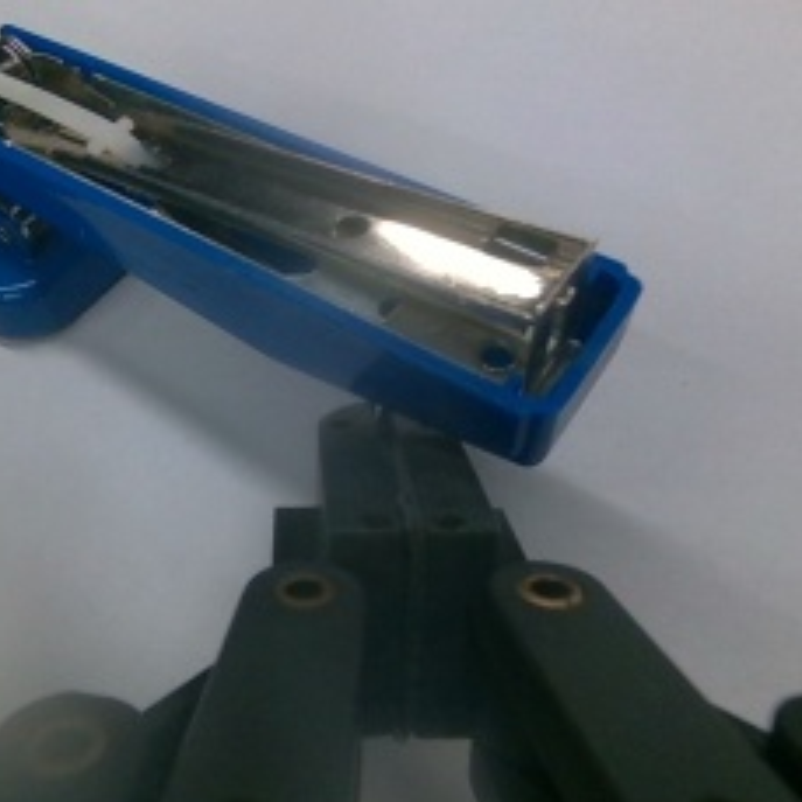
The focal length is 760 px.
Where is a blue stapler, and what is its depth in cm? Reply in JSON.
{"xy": [15, 169], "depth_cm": 11.4}
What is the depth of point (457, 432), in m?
0.077
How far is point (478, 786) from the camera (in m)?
0.076
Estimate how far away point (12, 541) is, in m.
0.114
